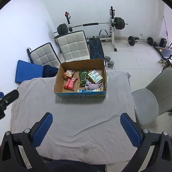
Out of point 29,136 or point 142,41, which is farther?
point 142,41

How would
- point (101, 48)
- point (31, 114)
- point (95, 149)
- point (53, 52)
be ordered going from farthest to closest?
point (101, 48)
point (53, 52)
point (31, 114)
point (95, 149)

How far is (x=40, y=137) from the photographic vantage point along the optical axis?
0.069 metres

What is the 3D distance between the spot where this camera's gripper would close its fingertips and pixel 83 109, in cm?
39.1

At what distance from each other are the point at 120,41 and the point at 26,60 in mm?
2051

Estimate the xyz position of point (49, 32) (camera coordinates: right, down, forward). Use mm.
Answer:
(-805, -1197, 1379)

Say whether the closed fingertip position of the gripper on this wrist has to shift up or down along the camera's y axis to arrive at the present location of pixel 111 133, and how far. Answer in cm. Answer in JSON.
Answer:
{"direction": "down", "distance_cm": 21.7}

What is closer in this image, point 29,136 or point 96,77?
point 29,136

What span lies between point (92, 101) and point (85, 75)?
0.608 feet

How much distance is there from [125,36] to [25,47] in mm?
2165

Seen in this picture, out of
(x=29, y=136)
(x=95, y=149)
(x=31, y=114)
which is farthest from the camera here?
(x=31, y=114)

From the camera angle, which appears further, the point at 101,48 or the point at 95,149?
the point at 101,48

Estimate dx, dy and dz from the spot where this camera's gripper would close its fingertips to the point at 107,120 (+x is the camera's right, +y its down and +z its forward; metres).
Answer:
(0.119, 0.158, 0.300)

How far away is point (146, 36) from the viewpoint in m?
1.436

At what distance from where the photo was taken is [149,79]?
44.29 inches

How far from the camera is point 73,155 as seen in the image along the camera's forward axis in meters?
0.338

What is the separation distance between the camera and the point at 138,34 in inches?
58.08

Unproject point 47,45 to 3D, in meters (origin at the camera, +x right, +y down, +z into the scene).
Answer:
(-0.514, -0.544, 0.903)

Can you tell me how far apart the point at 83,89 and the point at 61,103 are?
0.183m

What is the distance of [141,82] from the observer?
1138 millimetres

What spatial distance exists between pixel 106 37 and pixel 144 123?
6.365ft

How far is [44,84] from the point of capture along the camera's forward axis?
655mm

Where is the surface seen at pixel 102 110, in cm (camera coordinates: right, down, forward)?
(10.0, 15.1, 47.7)

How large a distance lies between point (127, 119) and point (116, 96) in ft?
1.415

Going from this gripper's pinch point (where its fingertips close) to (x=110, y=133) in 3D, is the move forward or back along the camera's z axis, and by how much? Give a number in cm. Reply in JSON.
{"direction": "forward", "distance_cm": 24.5}

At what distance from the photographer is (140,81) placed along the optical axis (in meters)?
1.147

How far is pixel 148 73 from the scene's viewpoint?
1.182 m
